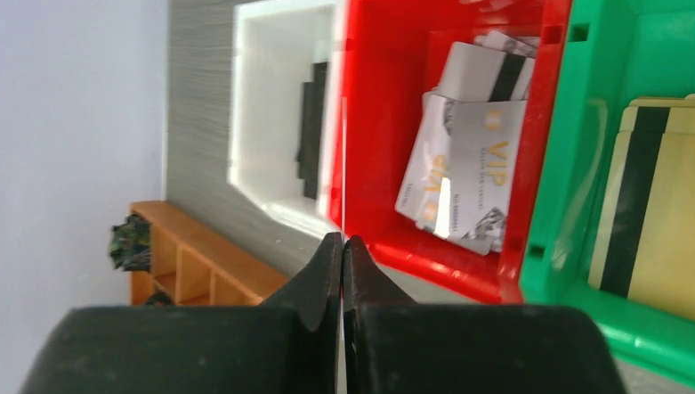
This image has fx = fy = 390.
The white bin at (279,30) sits 30.7 cm from the camera.
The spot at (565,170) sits 15.3 cm from the camera.
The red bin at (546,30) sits 15.3 cm from the camera.
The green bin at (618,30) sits 16.6 cm from the camera.
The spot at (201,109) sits 50.1 cm from the camera.
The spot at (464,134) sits 24.1 cm from the camera.
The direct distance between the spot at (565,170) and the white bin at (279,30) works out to 24.3 cm.
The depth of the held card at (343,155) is 23.4 cm.
